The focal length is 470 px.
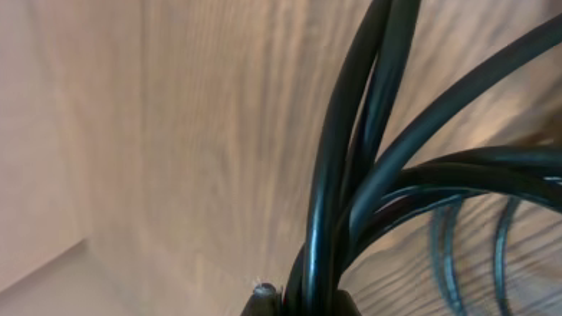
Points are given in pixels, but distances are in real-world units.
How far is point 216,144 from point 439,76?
194mm

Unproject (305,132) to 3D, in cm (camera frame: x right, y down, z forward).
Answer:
(1.4, -1.4, 25.9)

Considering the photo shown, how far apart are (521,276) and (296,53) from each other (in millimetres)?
148

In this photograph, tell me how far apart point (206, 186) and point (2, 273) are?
1.847 ft

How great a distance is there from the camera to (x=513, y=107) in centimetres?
16.5

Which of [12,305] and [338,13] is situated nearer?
[338,13]

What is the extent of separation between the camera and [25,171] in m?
0.636

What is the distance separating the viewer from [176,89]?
1.115ft

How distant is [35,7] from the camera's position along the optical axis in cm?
45.4

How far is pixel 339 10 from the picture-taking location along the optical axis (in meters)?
0.198

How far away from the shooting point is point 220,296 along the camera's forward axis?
1.702ft

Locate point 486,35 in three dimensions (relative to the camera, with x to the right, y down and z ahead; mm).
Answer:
(73, -43, 157)

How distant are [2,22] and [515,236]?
482 millimetres

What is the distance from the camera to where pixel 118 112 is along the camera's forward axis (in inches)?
17.35

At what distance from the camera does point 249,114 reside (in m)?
0.288

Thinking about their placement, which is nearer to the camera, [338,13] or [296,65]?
[338,13]

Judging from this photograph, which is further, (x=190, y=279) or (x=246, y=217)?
(x=190, y=279)

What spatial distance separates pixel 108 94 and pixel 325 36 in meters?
0.284

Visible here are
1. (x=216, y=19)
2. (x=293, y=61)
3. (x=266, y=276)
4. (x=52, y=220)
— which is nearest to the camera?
(x=293, y=61)

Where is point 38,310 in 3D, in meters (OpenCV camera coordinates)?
(-0.433, 0.274, 0.879)

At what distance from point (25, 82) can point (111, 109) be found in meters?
0.150

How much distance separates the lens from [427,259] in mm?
243

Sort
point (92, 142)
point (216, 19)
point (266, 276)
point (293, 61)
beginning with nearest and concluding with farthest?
point (293, 61)
point (216, 19)
point (266, 276)
point (92, 142)
